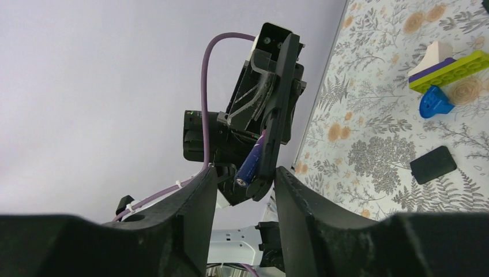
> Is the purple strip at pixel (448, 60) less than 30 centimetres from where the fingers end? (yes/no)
No.
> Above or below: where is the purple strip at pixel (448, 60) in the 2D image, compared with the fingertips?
Above.
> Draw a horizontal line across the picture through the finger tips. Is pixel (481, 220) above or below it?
Below.
